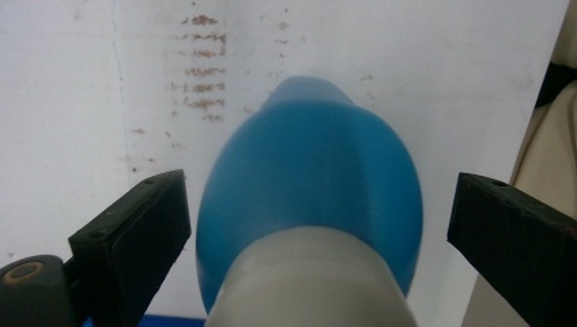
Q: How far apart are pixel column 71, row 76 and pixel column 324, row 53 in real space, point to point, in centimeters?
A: 18.6 cm
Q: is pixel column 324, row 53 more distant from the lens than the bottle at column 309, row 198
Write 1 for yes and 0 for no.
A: 1
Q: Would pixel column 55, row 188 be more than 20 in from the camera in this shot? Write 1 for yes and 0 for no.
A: 0
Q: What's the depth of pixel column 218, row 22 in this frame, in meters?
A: 0.205 m
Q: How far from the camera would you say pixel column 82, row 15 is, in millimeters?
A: 204 mm
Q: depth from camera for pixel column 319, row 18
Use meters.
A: 0.203 m
